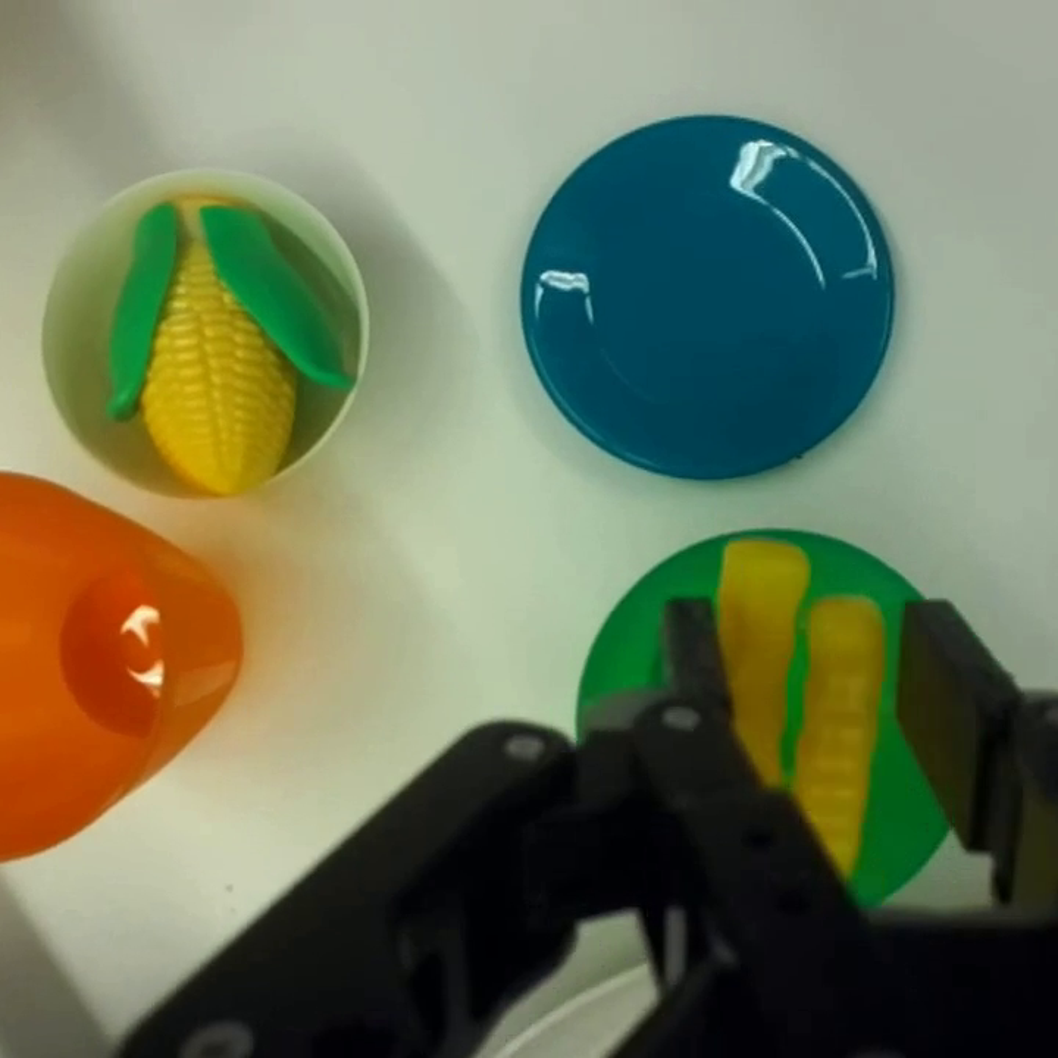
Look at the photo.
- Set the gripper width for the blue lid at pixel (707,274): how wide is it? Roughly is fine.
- 10 cm, roughly.
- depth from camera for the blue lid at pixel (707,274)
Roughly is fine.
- The camera is 29 cm from the blue lid at pixel (707,274).
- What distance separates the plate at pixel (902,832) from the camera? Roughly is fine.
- 21 cm.
